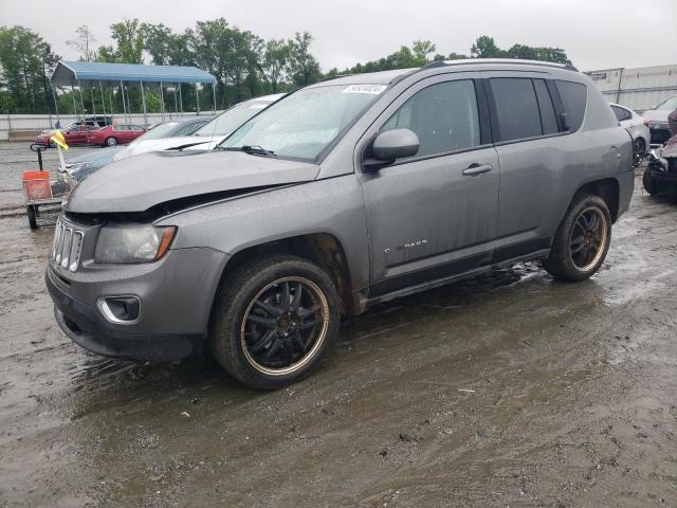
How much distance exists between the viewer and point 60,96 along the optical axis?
6875 cm

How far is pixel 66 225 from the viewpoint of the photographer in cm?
324

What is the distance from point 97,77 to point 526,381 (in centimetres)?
3014

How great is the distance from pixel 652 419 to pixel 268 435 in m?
2.07

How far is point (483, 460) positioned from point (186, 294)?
172cm

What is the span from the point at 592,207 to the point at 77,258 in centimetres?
429

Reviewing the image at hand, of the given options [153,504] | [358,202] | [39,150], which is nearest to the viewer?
[153,504]

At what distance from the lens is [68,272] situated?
3.07m

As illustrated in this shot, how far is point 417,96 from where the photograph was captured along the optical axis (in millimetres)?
3889

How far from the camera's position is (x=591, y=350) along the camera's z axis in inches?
150

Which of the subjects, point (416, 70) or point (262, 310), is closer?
point (262, 310)

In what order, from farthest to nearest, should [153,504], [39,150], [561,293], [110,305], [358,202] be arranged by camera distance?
[39,150], [561,293], [358,202], [110,305], [153,504]

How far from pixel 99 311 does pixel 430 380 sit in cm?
197

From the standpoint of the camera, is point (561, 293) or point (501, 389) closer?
point (501, 389)

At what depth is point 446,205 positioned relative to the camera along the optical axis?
390cm

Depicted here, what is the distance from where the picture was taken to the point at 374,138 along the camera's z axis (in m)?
3.57

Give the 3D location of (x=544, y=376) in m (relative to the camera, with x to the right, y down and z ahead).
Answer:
(1.30, 0.77, 3.46)

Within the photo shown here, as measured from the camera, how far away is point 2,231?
8078 millimetres

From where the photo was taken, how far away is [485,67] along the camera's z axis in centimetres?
436

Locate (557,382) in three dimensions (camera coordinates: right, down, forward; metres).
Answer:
(1.35, 0.79, 3.39)

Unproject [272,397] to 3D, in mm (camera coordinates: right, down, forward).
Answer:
(-395, 857, 3289)

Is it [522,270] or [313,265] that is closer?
[313,265]

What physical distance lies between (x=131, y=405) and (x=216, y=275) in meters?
0.97
